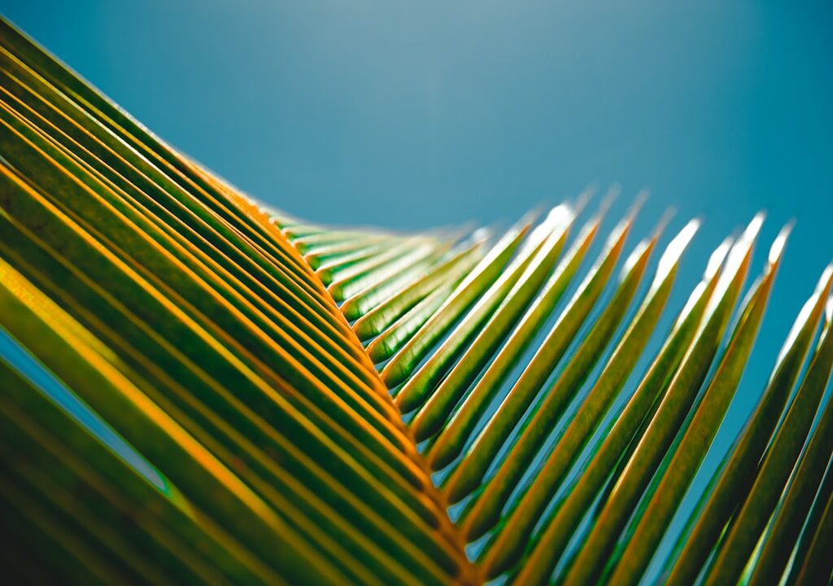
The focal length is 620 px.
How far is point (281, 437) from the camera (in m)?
0.454
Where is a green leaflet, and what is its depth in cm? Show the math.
Pixel: (586, 413)
Edge pixels: (491, 574), (699, 223)
Size in pixels = √((699 - 491)² + (574 - 223)²) = 408 px
Actual size ≈ 38.0 cm
Depth = focal length · actual size / size in pixels = 620 · 38.0 / 408 = 57.7 cm
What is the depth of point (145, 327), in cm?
44.7
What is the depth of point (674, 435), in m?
0.570
